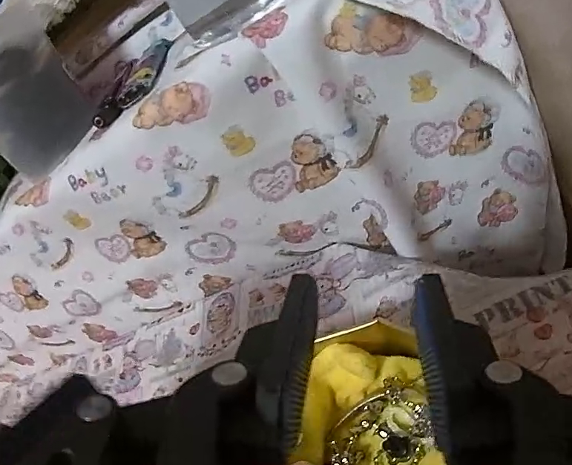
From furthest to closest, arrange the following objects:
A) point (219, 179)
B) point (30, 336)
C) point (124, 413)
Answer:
point (30, 336)
point (219, 179)
point (124, 413)

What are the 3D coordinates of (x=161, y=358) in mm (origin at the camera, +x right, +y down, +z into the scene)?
(-95, 95, 323)

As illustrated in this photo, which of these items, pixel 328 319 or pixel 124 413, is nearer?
pixel 124 413

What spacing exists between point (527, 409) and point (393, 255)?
21.0cm

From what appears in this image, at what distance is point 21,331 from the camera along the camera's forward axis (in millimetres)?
365

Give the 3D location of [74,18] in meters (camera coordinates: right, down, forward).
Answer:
(-0.205, -0.186, 0.356)

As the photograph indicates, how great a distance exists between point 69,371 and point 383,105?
1.192 feet

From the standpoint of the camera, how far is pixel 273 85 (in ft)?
0.746

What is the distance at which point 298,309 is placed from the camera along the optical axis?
0.346 feet

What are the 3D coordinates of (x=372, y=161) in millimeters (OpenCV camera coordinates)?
(46, -38, 237)

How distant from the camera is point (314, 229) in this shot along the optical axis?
0.949 ft

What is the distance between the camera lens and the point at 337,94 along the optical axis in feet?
0.713

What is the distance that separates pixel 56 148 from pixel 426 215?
0.821 ft

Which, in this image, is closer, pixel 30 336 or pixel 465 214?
pixel 465 214

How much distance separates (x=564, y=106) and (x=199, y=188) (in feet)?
0.655

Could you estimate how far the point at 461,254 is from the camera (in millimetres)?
309

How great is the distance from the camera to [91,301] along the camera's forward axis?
338mm

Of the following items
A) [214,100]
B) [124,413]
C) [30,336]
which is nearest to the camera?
[124,413]

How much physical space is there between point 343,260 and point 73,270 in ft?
0.662

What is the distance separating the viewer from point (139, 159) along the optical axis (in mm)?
248

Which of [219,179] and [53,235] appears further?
[53,235]

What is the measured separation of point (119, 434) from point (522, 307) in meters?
0.191

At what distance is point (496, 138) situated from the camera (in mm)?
250
